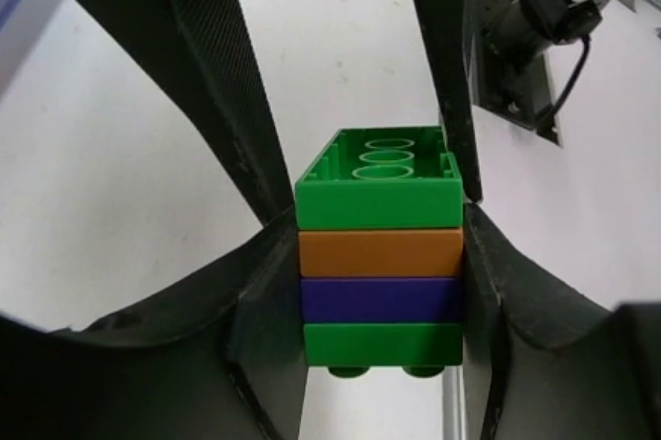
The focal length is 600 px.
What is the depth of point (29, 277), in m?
0.310
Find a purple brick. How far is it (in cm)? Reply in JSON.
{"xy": [332, 300], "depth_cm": 11.6}
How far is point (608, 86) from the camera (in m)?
0.775
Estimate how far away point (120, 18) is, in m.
0.112
